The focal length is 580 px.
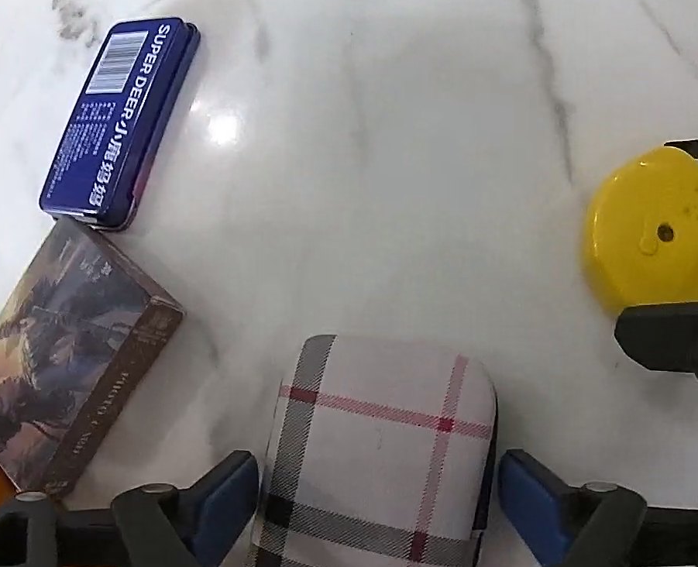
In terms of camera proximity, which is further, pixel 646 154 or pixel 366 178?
pixel 366 178

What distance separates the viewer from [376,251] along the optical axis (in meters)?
0.18

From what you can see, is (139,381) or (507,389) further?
(139,381)

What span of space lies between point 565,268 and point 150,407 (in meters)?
0.14

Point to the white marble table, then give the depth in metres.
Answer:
[376, 80], 0.191 metres

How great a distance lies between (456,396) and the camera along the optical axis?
13.5 cm

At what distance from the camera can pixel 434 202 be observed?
6.90 inches

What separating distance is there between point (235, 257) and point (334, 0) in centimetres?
10.6

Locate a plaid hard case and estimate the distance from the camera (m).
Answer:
[376,475], 0.130 m

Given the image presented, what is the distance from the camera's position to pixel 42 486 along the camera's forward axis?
0.16m

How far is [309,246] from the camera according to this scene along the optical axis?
7.14 inches

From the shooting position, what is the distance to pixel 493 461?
5.53 inches

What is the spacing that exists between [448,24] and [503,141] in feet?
0.17

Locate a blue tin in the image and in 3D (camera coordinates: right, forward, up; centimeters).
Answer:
[121, 118], at (-8.3, 19.5, 6.1)

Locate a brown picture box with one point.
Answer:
(74, 351)

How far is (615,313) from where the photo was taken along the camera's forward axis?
0.490 ft

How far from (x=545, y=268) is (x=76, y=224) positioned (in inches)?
5.91

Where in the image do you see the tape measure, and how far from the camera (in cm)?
(671, 227), 14.1 cm

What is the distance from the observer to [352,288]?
175mm

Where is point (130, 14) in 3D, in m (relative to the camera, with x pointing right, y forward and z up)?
(-0.100, 0.231, 0.124)

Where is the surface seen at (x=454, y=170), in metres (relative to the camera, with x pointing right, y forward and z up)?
(0.032, 0.176, 0.036)

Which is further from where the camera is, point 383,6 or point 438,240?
point 383,6
